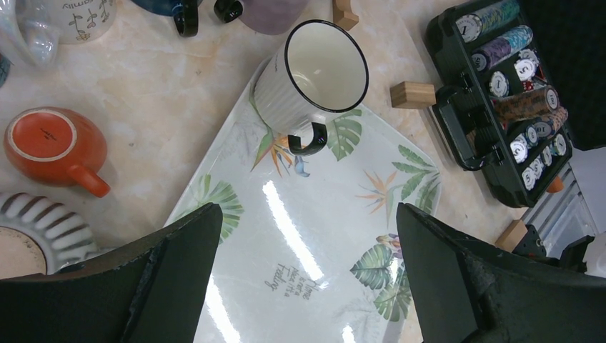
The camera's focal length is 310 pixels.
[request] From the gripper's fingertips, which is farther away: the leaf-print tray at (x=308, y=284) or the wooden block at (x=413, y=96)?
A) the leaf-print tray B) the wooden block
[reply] B
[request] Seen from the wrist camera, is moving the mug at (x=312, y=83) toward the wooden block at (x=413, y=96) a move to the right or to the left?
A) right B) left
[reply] A
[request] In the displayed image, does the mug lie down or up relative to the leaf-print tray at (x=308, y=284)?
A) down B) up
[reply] B
